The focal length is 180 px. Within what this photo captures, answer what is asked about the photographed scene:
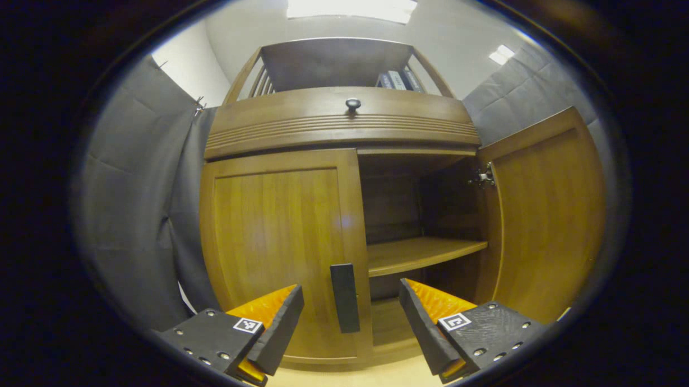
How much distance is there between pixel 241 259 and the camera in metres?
0.246

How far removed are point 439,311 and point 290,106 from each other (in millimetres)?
402

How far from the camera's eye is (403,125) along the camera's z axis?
1.027ft

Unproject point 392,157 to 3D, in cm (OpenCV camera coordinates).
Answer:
(9.4, -8.1, 34.0)

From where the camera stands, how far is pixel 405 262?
28.7 cm

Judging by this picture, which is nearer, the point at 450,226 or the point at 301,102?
the point at 301,102

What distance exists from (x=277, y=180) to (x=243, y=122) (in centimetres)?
16.6

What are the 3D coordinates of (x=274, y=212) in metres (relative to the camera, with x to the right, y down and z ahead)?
(-0.109, 0.034, 0.264)

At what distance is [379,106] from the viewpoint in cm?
32.3

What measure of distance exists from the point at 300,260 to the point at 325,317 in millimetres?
133

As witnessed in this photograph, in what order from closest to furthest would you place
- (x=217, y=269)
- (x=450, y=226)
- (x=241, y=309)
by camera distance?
1. (x=241, y=309)
2. (x=217, y=269)
3. (x=450, y=226)

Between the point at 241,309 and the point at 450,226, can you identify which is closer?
the point at 241,309

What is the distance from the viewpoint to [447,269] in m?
0.446

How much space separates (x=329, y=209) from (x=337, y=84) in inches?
30.82

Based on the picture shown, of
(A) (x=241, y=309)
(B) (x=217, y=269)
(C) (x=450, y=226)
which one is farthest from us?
(C) (x=450, y=226)

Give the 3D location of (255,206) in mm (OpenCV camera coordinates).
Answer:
(-143, 24, 262)

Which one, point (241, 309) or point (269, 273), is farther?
point (269, 273)

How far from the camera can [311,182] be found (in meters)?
0.277

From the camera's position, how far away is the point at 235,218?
25.6cm

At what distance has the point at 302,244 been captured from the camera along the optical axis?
25.9 cm

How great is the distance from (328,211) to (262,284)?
0.600ft

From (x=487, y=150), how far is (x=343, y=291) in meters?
0.421

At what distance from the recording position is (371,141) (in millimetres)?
306
